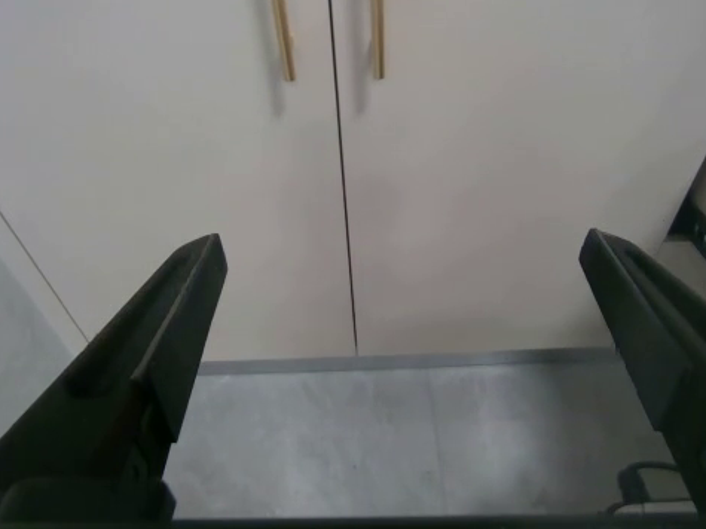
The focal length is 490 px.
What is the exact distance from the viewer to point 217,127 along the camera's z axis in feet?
1.580

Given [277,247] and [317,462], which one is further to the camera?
[317,462]

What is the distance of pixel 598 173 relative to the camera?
1.736ft

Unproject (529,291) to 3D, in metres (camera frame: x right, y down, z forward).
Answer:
(0.241, 0.038, 0.655)

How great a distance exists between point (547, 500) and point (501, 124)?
0.521 metres

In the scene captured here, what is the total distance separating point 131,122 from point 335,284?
295mm

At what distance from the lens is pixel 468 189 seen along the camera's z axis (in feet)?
1.770

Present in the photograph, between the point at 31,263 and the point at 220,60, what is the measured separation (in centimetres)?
35.7

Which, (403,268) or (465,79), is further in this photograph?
(403,268)

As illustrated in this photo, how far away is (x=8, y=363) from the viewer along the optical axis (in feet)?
1.977

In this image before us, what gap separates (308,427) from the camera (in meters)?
0.762

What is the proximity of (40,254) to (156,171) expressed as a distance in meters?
0.197

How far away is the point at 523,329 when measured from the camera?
70.6 centimetres

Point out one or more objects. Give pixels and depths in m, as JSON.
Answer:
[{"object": "cabinet doors", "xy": [341, 173], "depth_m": 0.521}]

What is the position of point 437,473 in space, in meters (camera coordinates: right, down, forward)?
(0.123, 0.305, 0.701)

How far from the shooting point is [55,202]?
1.756ft

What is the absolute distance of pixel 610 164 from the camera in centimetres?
52.2

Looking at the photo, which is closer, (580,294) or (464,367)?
(580,294)
